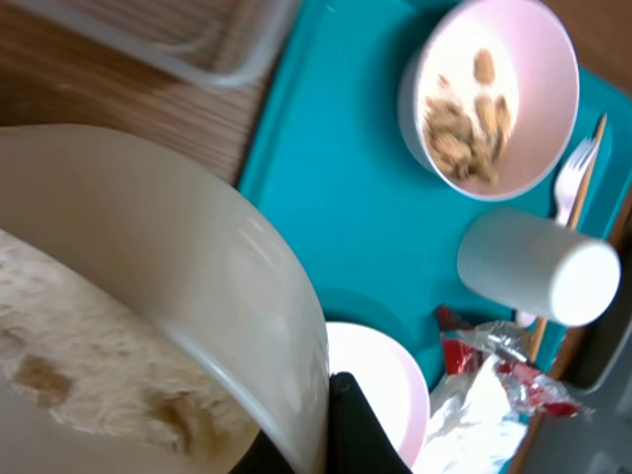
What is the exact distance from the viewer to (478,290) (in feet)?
1.056

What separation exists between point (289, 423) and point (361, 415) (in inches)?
0.53

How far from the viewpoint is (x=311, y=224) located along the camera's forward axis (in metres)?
0.288

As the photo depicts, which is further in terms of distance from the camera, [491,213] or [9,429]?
[491,213]

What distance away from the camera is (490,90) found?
294 millimetres

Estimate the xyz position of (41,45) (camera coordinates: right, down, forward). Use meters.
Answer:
(-0.144, -0.100, 0.224)

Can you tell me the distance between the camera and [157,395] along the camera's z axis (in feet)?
0.381

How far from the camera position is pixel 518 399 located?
1.075ft

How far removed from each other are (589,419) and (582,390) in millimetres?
24

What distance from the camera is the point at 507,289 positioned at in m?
0.291

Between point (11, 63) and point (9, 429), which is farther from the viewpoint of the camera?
point (11, 63)

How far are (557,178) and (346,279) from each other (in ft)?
0.631

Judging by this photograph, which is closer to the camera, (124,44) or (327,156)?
(124,44)

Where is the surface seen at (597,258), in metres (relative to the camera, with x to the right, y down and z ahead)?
(0.175, 0.014, 0.262)

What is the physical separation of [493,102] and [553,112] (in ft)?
0.130

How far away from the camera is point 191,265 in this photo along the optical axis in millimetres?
66

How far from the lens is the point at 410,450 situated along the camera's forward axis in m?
0.341

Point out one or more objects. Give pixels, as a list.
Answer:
- white bowl [112,250]
